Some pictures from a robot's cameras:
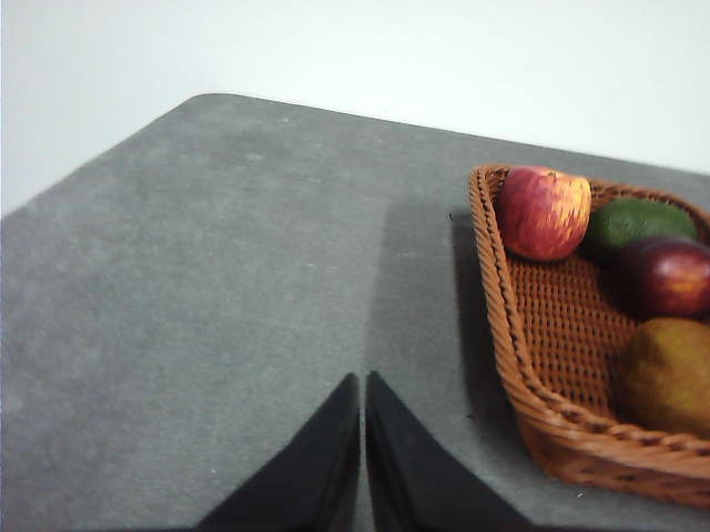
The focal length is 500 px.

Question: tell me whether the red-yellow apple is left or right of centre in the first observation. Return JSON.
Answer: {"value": "right"}

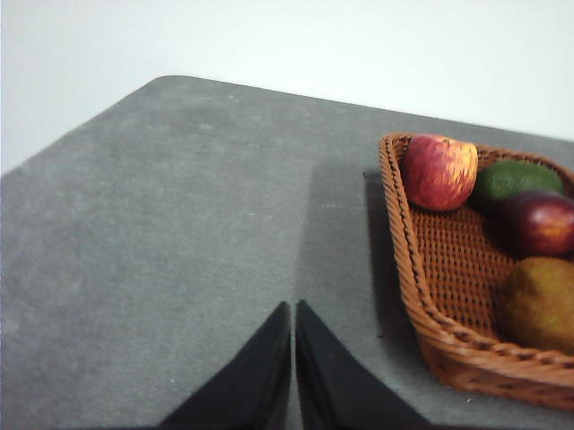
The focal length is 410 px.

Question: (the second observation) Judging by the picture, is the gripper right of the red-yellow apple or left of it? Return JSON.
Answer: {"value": "left"}

